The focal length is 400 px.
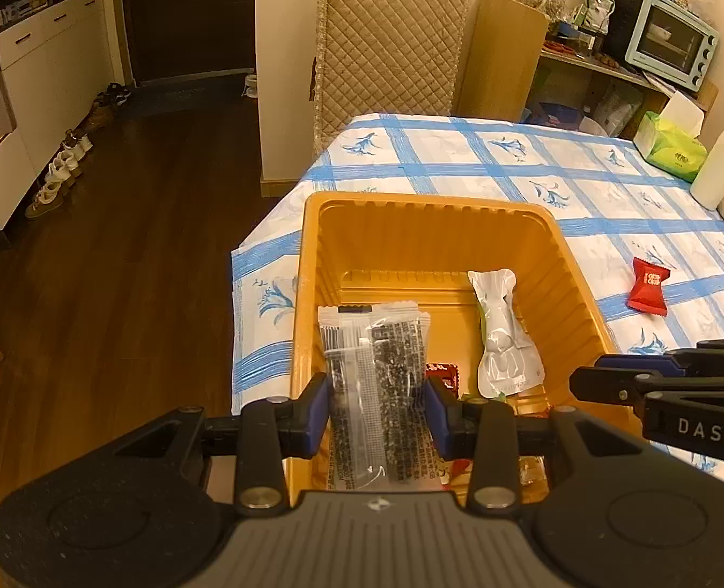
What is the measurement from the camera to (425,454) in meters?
0.144

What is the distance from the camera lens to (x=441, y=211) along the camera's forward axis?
0.321 m

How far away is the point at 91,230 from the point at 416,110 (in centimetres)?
138.5

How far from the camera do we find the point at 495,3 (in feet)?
3.153

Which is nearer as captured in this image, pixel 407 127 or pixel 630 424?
pixel 630 424

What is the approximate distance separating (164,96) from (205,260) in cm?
169.8

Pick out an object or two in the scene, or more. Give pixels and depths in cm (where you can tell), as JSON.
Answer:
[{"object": "clear printed snack packet", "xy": [371, 375]}, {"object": "orange tray", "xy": [442, 214], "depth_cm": 32.3}]

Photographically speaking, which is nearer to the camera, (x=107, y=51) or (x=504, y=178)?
(x=504, y=178)

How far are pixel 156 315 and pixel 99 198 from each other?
0.847m

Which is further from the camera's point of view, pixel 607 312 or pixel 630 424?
pixel 607 312

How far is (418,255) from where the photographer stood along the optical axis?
346mm

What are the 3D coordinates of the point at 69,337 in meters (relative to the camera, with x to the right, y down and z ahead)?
(-0.998, 0.155, 1.094)

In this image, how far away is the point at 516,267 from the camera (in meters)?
0.349

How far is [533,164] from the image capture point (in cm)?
50.8

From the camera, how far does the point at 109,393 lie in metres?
0.998

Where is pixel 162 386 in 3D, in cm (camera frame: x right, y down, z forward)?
(-57.9, 27.0, 103.8)

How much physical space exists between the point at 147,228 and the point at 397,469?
1599 millimetres

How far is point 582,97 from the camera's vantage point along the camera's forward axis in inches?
52.04
